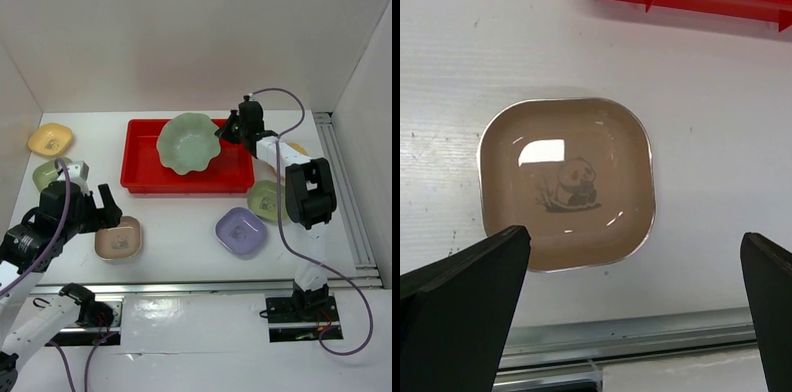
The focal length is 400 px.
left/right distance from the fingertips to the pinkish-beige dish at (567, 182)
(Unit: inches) left: 2.8 inches
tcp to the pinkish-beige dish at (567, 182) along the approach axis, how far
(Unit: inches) 6.0 inches
